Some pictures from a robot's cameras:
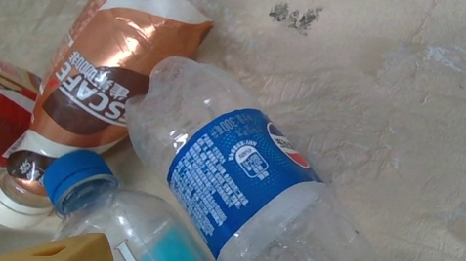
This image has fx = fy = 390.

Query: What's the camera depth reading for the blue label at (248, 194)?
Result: Approx. 14.0 cm.
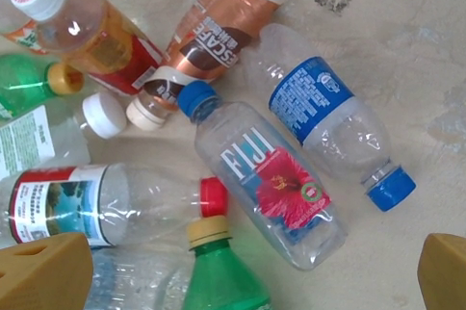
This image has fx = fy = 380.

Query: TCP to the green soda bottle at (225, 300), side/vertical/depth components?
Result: 1.8 cm left, then 14.1 cm down, then 9.2 cm forward.
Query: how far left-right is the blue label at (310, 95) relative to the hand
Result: 3.7 cm right.
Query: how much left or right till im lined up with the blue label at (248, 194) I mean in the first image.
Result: 1.5 cm left.
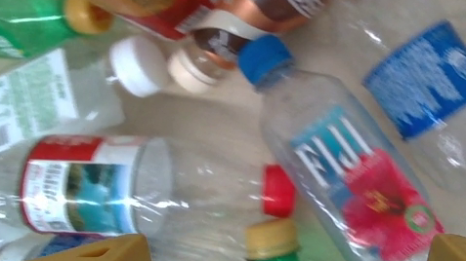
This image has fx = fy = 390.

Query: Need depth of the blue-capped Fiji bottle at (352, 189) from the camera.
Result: Approx. 18.7 cm.
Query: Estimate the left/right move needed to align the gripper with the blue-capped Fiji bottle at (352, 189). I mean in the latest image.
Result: 3.1 cm right.
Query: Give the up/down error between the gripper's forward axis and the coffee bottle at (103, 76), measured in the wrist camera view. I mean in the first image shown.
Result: 0.5 cm up.
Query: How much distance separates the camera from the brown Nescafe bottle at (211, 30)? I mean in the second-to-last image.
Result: Approx. 29.5 cm.
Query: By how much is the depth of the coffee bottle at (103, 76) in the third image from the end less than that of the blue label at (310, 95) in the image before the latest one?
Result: 7.7 cm.
